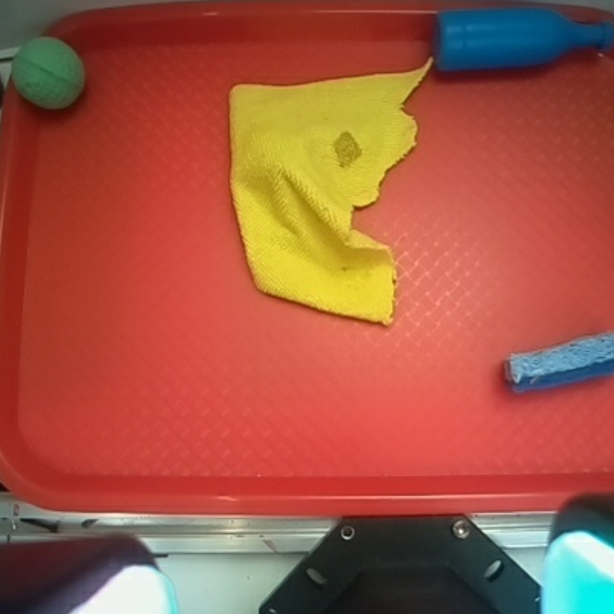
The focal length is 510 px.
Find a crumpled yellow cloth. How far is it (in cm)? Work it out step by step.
Position in the image: (316, 190)
Edge pixels: (297, 301), (331, 80)
Apparent size = sqrt((331 - 297)^2 + (301 - 80)^2) = 224 px
True size: about 14.8 cm
Distance from the camera = focal length * true size / apparent size = 510 * 14.8 / 224 = 33.7 cm
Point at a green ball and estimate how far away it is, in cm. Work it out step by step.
Position in the image: (49, 69)
Edge pixels: (16, 57), (82, 90)
Apparent size = sqrt((82 - 16)^2 + (90 - 57)^2) = 74 px
True size: about 4.4 cm
Distance from the camera = focal length * true size / apparent size = 510 * 4.4 / 74 = 30.3 cm
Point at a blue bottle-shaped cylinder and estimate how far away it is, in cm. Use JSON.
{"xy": [521, 39], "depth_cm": 31.0}
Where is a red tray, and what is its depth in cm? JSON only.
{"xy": [359, 435], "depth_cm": 31.0}
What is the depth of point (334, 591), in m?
0.277
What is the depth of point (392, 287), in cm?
31.4
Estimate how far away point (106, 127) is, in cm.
32.2
